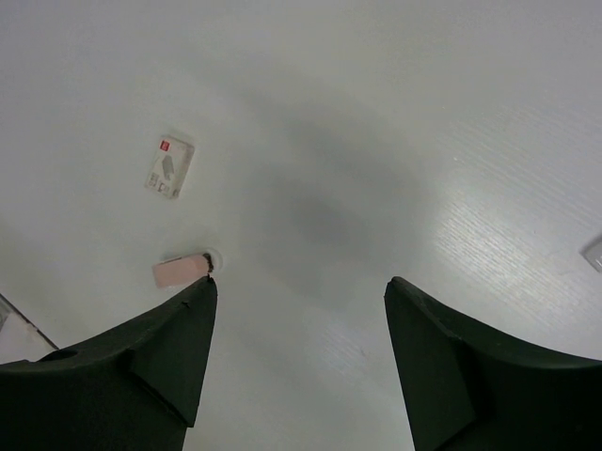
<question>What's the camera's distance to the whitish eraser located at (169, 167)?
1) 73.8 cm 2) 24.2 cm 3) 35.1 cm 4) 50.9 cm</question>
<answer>3) 35.1 cm</answer>
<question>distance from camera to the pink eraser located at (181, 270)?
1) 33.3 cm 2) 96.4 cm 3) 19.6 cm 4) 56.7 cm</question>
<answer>1) 33.3 cm</answer>
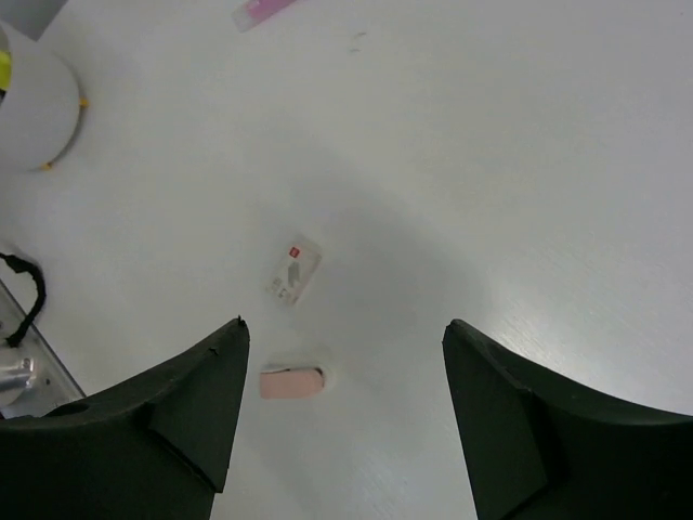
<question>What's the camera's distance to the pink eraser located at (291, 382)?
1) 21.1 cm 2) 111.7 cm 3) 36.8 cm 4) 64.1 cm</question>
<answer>3) 36.8 cm</answer>
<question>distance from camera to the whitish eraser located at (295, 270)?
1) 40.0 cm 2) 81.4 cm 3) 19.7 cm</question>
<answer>1) 40.0 cm</answer>
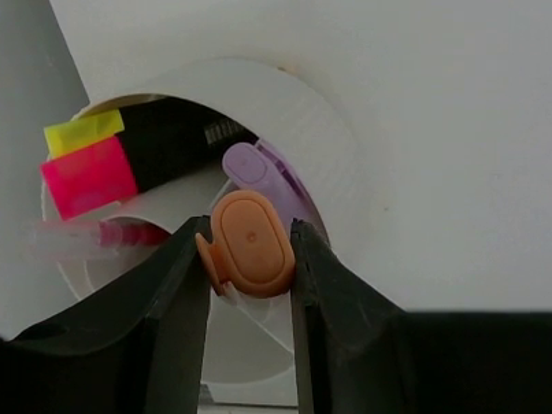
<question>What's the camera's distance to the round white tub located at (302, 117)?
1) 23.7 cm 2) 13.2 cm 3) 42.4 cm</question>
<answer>1) 23.7 cm</answer>
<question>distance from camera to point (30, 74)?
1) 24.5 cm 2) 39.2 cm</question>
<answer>2) 39.2 cm</answer>
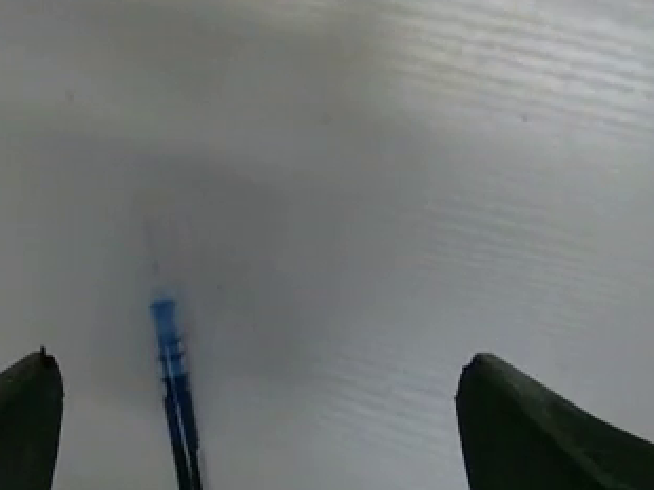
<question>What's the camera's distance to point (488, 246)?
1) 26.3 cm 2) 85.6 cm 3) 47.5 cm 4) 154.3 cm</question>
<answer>1) 26.3 cm</answer>
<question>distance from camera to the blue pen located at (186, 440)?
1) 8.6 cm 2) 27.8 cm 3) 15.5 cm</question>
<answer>2) 27.8 cm</answer>
